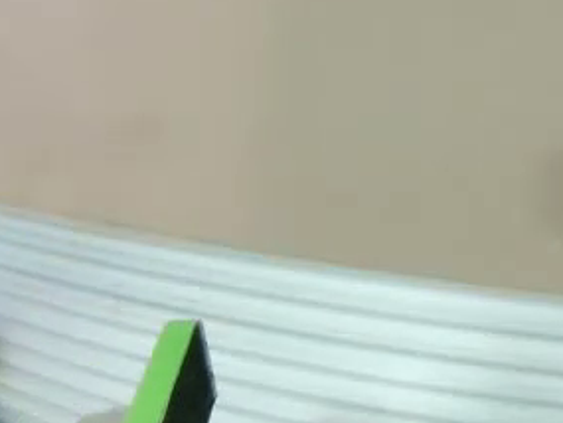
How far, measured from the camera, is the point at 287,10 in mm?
428

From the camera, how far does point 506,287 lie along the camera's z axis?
41.3 cm

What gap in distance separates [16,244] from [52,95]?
0.284 m

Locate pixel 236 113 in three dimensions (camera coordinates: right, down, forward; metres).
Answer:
(-0.030, -0.062, 0.457)

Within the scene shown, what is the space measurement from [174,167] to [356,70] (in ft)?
0.471

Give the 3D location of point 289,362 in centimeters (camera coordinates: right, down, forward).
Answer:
(0.5, 13.5, 63.5)

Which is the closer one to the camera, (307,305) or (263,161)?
(263,161)

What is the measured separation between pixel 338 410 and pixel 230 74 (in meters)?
0.326

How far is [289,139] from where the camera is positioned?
0.446 metres

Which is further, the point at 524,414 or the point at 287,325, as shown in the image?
the point at 287,325

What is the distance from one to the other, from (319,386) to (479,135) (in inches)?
12.40

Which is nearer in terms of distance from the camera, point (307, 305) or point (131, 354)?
point (307, 305)

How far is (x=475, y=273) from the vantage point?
0.419 meters

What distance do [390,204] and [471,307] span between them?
0.573ft

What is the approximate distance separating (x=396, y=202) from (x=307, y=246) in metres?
0.067

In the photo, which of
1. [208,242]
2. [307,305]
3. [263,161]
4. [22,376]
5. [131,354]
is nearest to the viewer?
[263,161]

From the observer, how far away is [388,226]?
0.434m

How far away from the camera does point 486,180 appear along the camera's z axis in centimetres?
40.2

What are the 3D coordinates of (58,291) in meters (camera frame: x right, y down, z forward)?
(-0.235, 0.087, 0.731)

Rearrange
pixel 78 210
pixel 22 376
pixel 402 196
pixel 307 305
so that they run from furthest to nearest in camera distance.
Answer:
pixel 22 376 → pixel 307 305 → pixel 78 210 → pixel 402 196

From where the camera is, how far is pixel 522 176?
1.292 ft

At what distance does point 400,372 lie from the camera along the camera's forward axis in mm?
595

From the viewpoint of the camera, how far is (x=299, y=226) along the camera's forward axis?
458 mm
